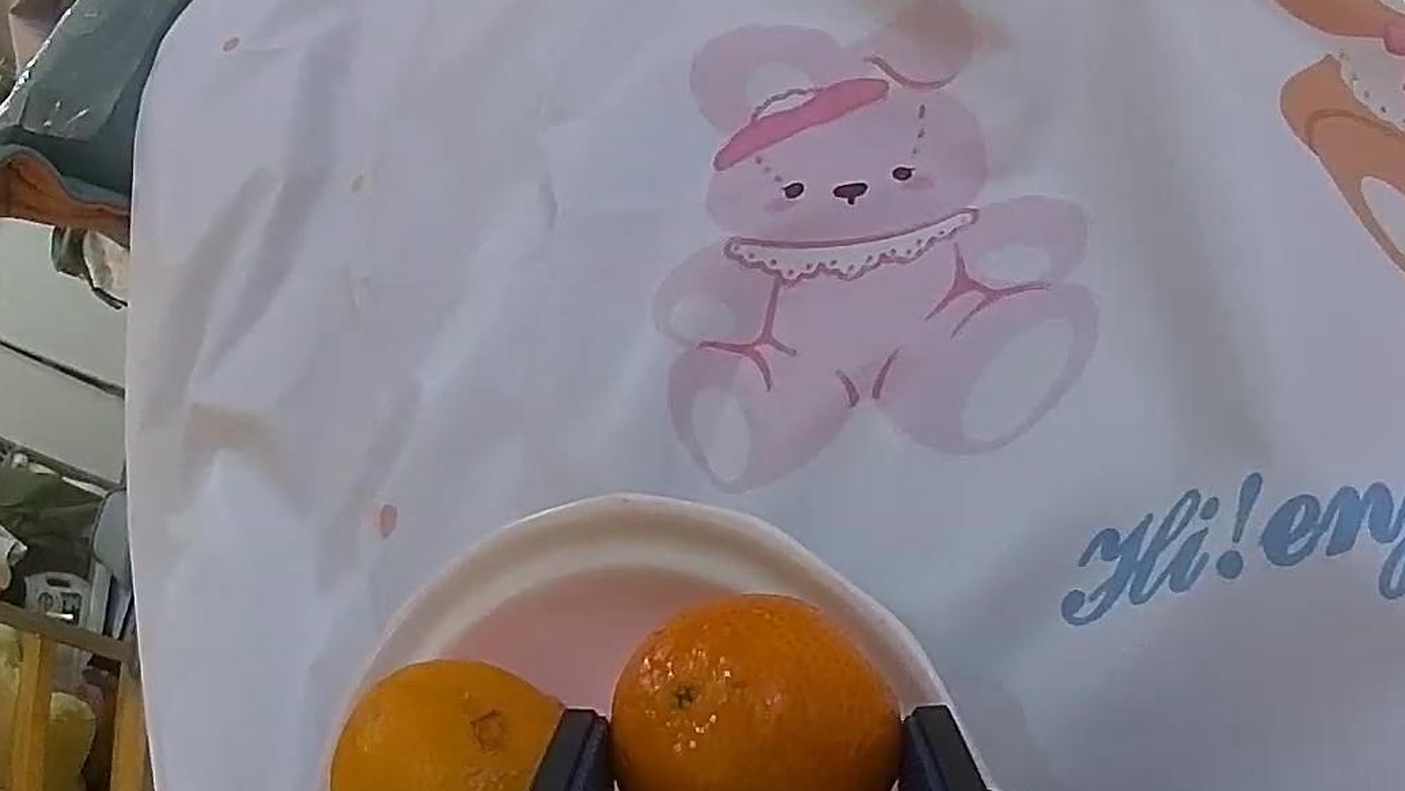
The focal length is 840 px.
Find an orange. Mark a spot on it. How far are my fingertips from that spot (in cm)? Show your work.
Where the fingertips would meet: pixel (760, 750), depth ~ 12.9 cm
Orange: pixel (752, 722), depth ~ 10.6 cm
Forward = object depth - fingertip depth = 10.6 - 12.9 = -2.3 cm
Right of the fingertips ~ -0.1 cm
Down from the fingertips ~ -1.1 cm
Straight-line distance = sqrt(forward**2 + right**2 + down**2) = sqrt((-2.3)**2 + (-0.1)**2 + (-1.1)**2) = 2.6 cm
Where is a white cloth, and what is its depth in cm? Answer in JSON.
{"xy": [1279, 575], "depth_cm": 11.2}
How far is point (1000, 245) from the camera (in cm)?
17.5
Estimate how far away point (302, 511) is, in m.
0.278
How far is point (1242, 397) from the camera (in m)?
0.126
